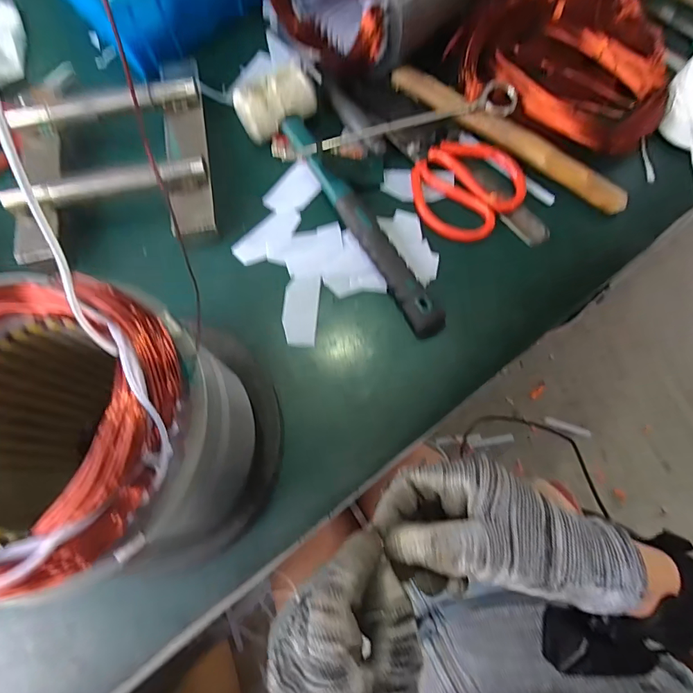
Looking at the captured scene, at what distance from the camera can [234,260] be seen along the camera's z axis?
1.304 ft

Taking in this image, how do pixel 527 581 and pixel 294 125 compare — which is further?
pixel 294 125

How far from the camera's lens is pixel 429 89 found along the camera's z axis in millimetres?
419

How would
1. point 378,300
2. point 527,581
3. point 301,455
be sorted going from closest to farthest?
point 527,581
point 301,455
point 378,300

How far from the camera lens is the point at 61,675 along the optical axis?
0.309 m

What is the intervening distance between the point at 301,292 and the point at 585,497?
0.965 m

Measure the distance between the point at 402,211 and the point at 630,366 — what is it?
99.8 cm

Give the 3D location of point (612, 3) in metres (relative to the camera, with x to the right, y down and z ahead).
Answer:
(0.258, -0.331, 0.420)

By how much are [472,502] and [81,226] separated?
16.35 inches

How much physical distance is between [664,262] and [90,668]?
157.0cm

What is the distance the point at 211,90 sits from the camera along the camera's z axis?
44.2 centimetres

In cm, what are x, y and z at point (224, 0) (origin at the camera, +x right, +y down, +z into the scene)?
(-12.9, -36.6, 46.0)

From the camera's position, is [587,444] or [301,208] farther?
[587,444]

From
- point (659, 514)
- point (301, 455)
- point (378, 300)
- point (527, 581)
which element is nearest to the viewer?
point (527, 581)

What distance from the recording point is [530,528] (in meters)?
0.230

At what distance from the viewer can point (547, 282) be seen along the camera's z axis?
0.385 meters

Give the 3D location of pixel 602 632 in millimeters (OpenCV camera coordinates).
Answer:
(156, 174, 264)

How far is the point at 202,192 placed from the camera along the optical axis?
1.290 feet

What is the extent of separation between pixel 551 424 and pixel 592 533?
0.881m

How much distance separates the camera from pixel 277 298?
0.385 metres

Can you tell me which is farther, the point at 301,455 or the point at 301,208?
the point at 301,208

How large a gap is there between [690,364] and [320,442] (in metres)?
1.168

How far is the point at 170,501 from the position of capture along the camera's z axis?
0.673 ft
